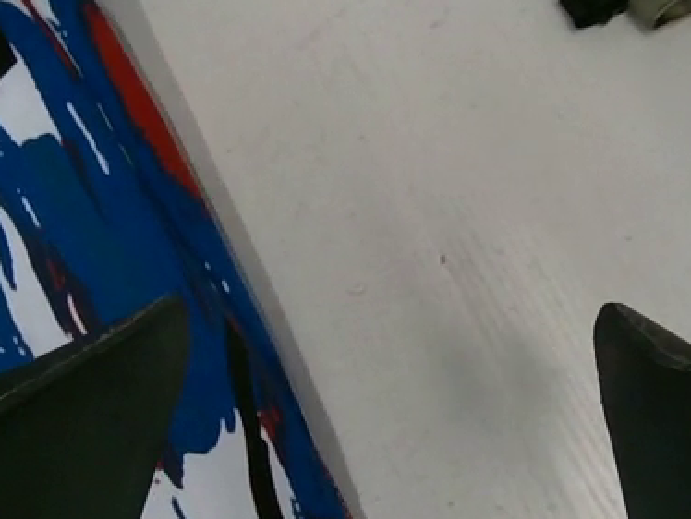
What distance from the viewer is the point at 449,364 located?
0.308 meters

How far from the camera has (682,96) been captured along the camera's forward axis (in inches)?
11.96

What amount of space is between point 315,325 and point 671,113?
18.3cm

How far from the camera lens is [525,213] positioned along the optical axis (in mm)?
311

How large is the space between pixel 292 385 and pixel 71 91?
16.2 cm

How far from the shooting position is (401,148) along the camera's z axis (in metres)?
0.326

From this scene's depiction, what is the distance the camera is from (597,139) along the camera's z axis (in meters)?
0.309

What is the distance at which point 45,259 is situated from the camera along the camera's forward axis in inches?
12.71

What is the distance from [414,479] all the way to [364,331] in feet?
0.215

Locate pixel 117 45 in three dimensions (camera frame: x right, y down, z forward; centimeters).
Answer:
(-10.7, -10.1, 35.0)

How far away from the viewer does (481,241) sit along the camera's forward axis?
0.313 m

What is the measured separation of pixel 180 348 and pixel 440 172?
0.192 metres

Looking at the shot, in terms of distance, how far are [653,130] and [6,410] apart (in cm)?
28.5

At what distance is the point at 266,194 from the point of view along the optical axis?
0.335 meters

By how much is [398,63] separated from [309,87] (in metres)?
0.043

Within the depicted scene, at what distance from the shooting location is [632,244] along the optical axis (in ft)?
0.983

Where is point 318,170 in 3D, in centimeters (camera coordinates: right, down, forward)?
(-1.2, -4.0, 33.2)

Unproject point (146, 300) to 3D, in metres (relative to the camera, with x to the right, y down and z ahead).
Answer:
(-0.082, 0.017, 0.311)
